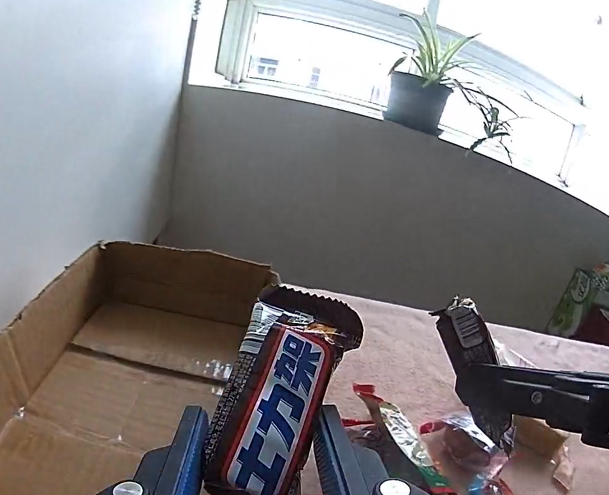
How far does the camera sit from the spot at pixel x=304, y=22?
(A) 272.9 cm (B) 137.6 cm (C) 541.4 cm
B

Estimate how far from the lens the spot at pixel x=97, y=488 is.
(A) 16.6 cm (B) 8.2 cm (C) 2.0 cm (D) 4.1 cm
A

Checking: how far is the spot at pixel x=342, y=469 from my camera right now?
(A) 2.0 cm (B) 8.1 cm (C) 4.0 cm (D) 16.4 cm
B

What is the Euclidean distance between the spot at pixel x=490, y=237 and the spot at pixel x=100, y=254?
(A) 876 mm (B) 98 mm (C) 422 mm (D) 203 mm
A

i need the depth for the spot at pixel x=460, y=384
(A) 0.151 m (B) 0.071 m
A

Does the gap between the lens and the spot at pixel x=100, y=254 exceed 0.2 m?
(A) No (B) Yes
B

